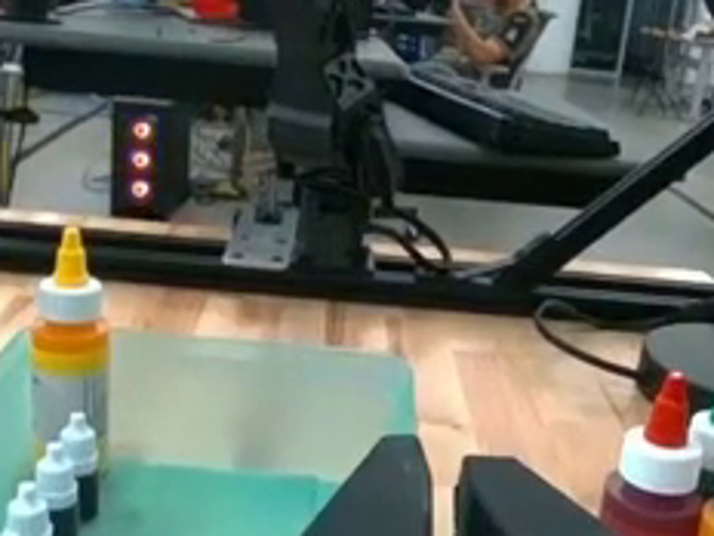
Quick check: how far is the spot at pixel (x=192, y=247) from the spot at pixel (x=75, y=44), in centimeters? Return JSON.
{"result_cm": 36.3}
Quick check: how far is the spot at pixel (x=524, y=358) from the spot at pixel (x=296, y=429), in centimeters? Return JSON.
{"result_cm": 31.1}
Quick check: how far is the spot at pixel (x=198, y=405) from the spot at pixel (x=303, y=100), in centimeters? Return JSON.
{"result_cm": 25.8}
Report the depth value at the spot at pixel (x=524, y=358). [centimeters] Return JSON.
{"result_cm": 84.3}
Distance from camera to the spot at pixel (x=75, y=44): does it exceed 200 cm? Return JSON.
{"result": false}
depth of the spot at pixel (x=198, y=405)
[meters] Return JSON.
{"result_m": 0.582}
